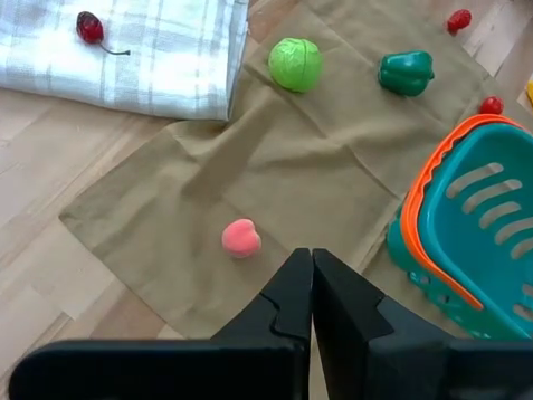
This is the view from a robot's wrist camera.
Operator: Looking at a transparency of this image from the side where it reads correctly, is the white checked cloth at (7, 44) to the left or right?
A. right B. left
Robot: B. left
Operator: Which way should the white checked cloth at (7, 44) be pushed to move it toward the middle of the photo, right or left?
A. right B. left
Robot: A. right
